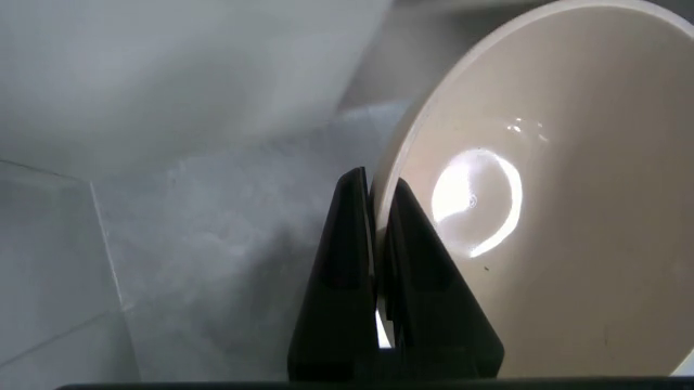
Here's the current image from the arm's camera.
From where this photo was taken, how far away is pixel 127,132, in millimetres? About 395 mm.
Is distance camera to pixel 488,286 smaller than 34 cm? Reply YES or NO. YES.
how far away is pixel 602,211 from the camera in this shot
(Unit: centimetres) About 15.8 cm.
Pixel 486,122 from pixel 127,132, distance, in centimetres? About 39.4 cm.
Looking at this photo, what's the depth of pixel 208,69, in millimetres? About 306 mm.
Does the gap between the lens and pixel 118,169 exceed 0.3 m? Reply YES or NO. YES.
